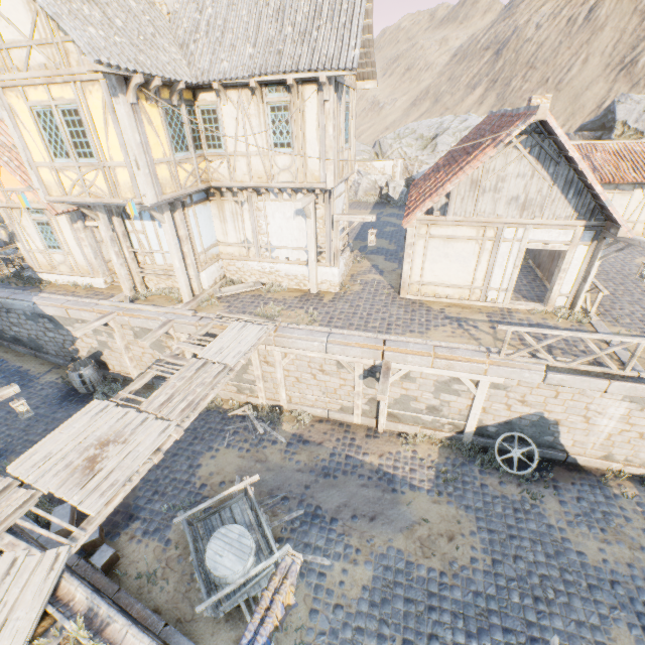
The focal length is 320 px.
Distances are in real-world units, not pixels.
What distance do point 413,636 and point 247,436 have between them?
680 centimetres

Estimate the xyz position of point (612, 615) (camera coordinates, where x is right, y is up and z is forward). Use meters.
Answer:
(6.18, -6.25, 6.88)

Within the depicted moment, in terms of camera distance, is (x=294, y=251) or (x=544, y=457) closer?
(x=544, y=457)

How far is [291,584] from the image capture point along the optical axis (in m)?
5.07

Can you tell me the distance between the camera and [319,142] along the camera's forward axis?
395 inches

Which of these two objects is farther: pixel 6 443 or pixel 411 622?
pixel 6 443

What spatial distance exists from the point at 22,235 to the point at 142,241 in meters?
5.96

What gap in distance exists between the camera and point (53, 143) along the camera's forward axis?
29.6 feet

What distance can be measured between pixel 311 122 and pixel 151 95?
4352mm

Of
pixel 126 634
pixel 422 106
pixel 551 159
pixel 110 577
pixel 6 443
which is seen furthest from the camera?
pixel 422 106

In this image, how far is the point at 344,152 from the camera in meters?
11.5

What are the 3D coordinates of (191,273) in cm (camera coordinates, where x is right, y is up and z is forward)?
(-494, 185, 1220)

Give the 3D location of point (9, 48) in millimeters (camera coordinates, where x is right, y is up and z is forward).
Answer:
(-7709, 6741, 7945)

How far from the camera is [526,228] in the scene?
10133 millimetres

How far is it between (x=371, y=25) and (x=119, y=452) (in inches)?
567

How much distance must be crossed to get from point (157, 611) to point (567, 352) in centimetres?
1229

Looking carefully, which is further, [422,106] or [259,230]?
[422,106]

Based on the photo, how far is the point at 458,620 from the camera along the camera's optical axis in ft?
22.6

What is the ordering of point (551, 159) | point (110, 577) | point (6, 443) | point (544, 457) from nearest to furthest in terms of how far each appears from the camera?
1. point (110, 577)
2. point (551, 159)
3. point (544, 457)
4. point (6, 443)

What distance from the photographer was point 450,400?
32.8 ft

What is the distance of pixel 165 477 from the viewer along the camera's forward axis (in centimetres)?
991

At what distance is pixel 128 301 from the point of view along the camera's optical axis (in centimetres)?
1238

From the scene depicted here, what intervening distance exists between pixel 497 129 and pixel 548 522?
37.7ft
